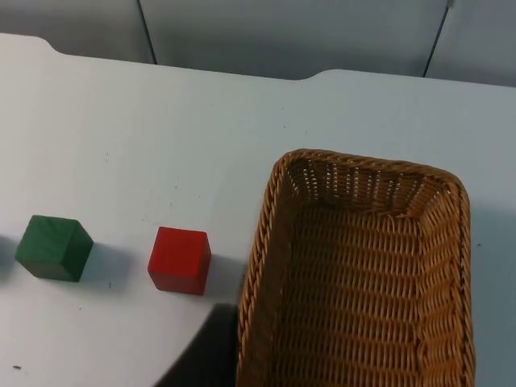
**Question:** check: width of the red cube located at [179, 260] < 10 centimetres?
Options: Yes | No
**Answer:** Yes

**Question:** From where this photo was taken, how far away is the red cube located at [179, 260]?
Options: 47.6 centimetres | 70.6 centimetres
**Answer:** 47.6 centimetres

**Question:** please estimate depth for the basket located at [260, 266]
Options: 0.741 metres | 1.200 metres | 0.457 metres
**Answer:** 0.457 metres

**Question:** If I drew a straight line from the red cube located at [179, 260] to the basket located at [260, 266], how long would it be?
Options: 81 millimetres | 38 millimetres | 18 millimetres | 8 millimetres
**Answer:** 81 millimetres

